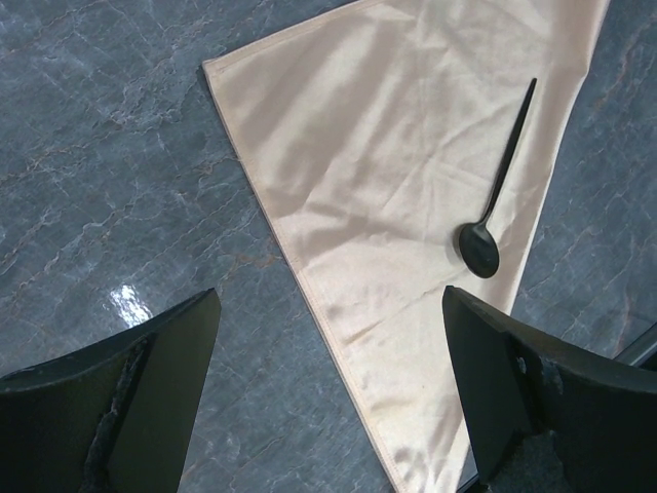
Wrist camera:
<question>Which side of the fingers is the cloth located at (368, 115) on, and how far over? Report lengths in cm. Round it. Count right as positive.</question>
<answer>+3</answer>
<question>sideways offset the spoon vs gripper
Report lengths in cm. Round it. Count right as positive.</question>
<answer>+13</answer>
<question>Tool tip moves 11 cm along its heading. Still short of the spoon afterwards?</question>
<answer>yes</answer>
<question>Estimate the distance between the camera and the cloth. Report lengths in cm. Round it.</question>
<answer>34</answer>
